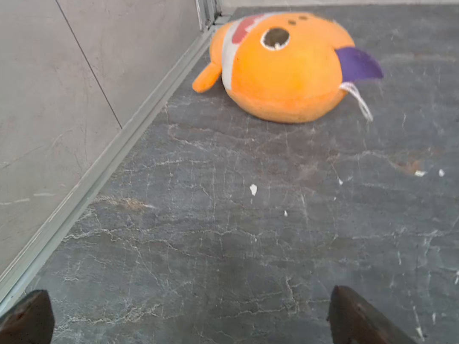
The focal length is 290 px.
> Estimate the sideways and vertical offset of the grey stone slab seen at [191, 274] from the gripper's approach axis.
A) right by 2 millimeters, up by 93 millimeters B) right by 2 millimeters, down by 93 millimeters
B) right by 2 millimeters, down by 93 millimeters
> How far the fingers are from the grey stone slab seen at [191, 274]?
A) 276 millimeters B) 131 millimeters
B) 131 millimeters
